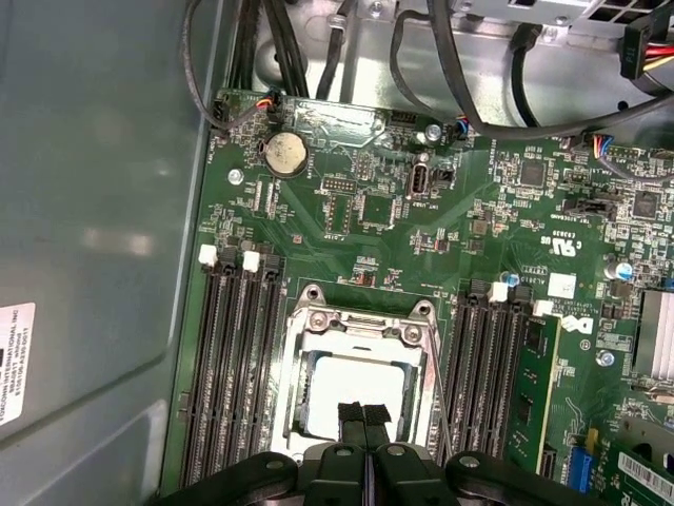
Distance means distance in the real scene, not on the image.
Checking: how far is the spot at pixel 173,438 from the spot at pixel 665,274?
258 mm
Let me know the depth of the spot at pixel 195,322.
207 mm
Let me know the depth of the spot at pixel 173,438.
207 mm
